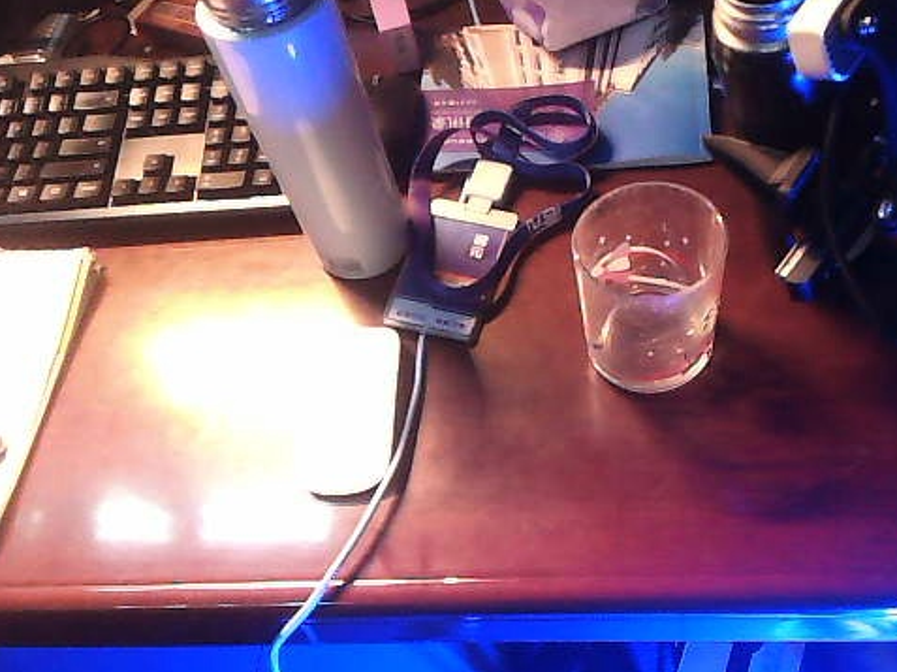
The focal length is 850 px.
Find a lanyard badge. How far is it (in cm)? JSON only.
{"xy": [469, 240], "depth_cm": 55.7}
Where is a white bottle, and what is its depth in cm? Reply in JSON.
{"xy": [267, 19], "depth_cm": 41.0}
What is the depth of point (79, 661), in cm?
139.7
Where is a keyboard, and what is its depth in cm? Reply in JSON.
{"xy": [85, 149], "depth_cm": 60.6}
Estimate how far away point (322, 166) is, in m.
0.481
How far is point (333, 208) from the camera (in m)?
0.510
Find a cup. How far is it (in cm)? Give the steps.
Location: (649, 243)
Edge pixels: (649, 181), (649, 392)
Apparent size = 392 − 181 = 211 px
Physical size ≈ 11.6 cm
Depth = focal length × physical size ÷ apparent size = 850 × 11.6 ÷ 211 = 46.7 cm
